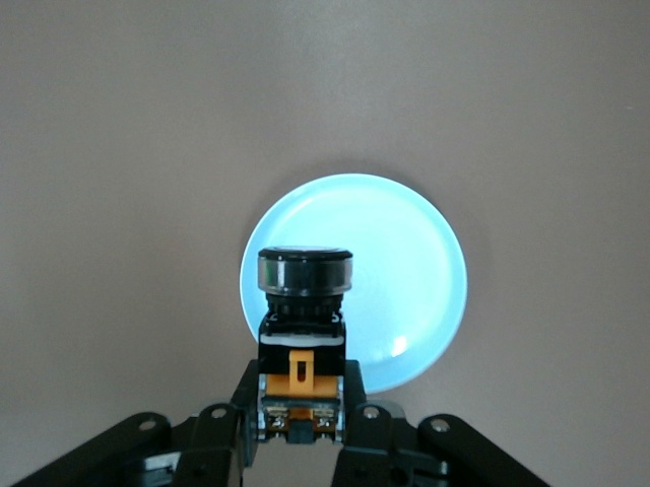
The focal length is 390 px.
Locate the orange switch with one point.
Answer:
[303, 335]

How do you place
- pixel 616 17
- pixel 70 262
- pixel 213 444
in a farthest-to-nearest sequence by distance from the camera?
pixel 70 262
pixel 616 17
pixel 213 444

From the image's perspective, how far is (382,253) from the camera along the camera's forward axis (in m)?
0.33

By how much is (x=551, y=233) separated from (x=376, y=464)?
0.995 feet

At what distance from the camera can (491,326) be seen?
343 mm

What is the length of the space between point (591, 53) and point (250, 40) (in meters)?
0.27

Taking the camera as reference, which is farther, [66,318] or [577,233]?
[66,318]

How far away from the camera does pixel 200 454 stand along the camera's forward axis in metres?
0.09

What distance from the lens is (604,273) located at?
0.33 m

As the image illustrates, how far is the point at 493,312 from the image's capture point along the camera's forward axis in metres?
0.34

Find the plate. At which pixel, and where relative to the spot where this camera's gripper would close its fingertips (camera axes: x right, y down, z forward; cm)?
(406,264), offset (7.6, -4.8, 16.6)

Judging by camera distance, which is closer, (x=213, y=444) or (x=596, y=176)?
(x=213, y=444)

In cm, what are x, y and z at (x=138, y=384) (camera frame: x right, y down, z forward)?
(-17.5, 12.6, 36.1)

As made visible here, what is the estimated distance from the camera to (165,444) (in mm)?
108

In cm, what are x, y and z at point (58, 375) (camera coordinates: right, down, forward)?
(-25.0, 11.9, 36.2)

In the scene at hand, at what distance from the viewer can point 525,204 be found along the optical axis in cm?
32.4

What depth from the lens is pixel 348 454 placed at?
0.301ft

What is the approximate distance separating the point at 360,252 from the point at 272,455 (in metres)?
0.21

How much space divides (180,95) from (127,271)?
6.17 inches
